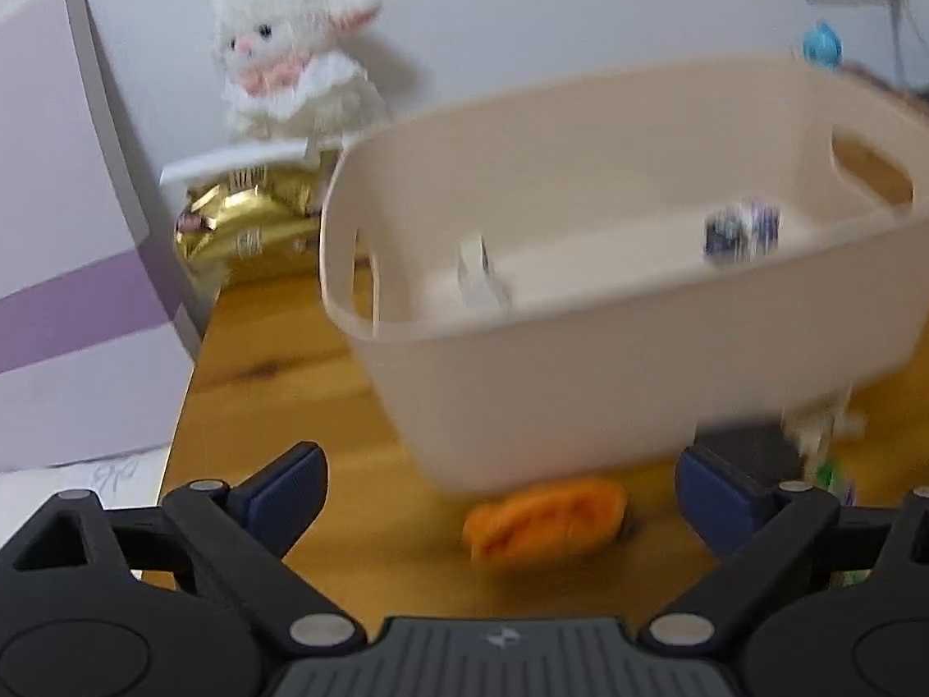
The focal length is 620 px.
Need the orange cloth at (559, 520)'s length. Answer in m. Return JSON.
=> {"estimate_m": 0.067}
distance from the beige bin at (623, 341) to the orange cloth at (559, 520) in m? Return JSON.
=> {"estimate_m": 0.081}
